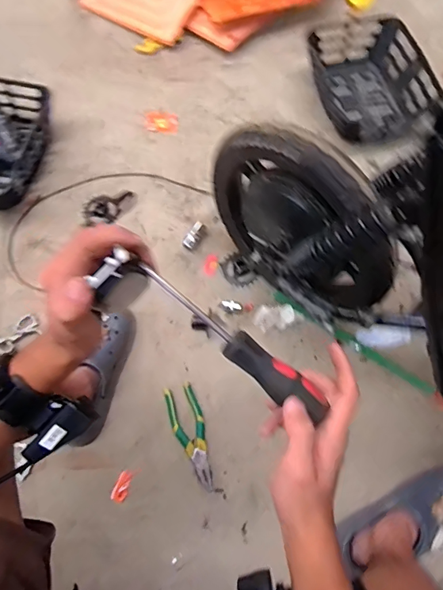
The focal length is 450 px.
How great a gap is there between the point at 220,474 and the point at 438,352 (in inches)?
18.74

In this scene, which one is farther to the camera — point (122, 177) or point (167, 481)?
point (122, 177)

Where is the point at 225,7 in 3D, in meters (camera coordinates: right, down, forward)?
(0.012, -0.791, 1.243)

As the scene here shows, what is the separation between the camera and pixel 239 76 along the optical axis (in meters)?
1.23

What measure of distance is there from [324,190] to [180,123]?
2.164 feet

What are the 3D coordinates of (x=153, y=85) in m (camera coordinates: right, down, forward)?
(-0.181, -0.560, 1.208)

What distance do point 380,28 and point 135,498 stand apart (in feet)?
4.16

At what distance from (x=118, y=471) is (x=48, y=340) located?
54.9 cm

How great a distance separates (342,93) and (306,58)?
0.425ft

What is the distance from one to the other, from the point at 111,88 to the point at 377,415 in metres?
1.04

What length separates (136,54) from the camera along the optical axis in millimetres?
1239

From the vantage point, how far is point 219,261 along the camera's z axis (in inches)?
40.22

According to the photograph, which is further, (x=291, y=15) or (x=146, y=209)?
(x=291, y=15)

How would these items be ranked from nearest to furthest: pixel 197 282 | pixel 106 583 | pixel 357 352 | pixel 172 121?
pixel 106 583, pixel 357 352, pixel 197 282, pixel 172 121

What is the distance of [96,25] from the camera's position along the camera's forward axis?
1265 millimetres

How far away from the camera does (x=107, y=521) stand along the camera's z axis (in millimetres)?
825

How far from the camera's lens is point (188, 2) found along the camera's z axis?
127.2cm

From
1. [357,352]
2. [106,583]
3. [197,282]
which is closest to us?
[106,583]

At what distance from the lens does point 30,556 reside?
19.58 inches

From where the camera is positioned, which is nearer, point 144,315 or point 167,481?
point 167,481

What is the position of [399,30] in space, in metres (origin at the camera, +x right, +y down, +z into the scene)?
(0.466, -0.693, 1.183)

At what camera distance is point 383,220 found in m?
0.49

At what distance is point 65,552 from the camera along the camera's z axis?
80.9cm
